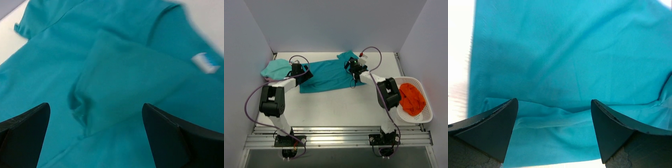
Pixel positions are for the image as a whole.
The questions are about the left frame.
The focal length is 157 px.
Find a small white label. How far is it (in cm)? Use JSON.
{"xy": [205, 62], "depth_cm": 19.1}
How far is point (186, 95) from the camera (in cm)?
19.1
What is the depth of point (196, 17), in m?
0.20
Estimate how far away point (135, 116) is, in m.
0.21
